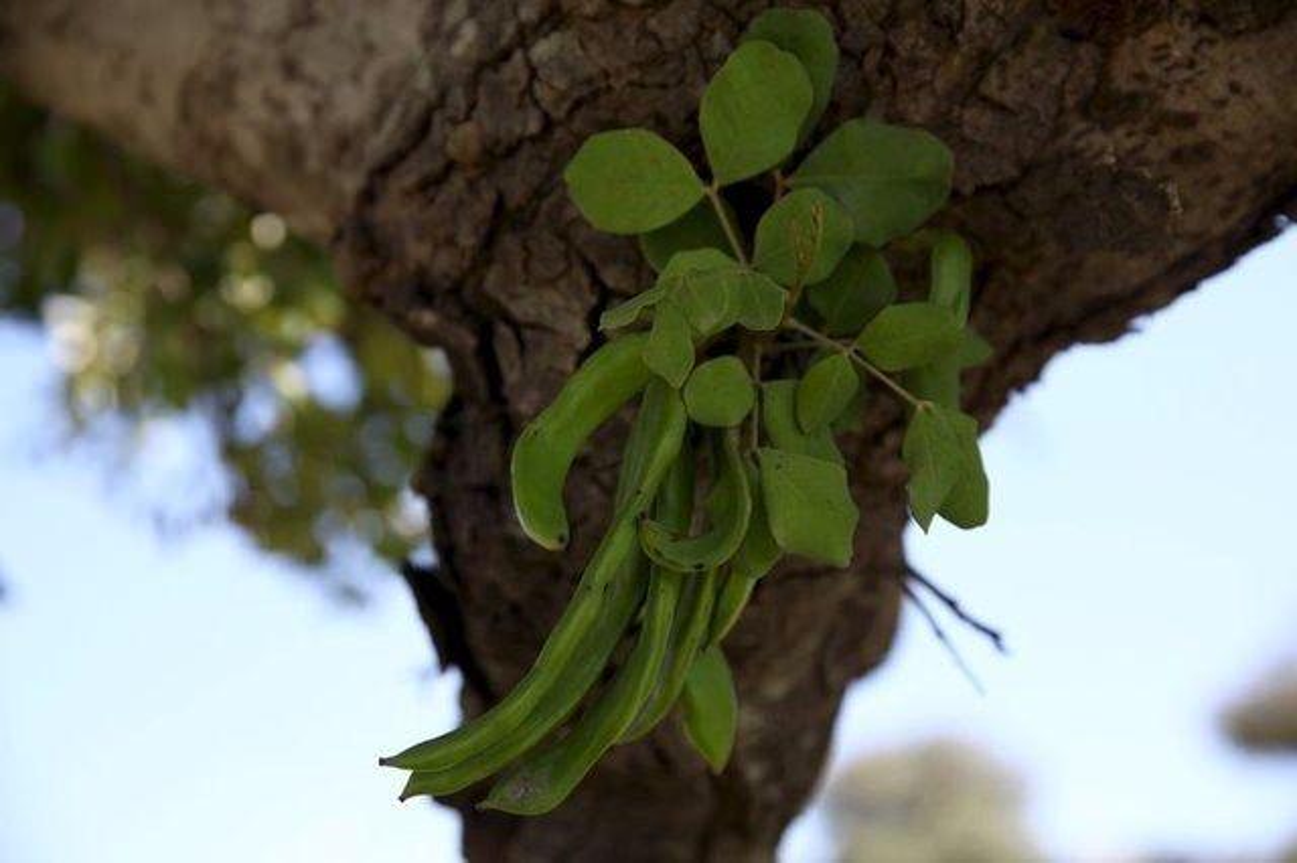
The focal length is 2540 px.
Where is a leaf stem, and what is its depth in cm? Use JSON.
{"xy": [856, 359], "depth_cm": 87.8}
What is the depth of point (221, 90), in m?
1.197
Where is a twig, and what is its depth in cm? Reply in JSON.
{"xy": [943, 637], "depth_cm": 104.5}
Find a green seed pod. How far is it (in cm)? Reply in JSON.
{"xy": [570, 434], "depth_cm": 85.6}
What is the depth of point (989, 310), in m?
1.010
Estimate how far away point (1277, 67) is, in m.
0.926
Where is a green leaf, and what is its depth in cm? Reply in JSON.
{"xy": [880, 177], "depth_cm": 89.8}
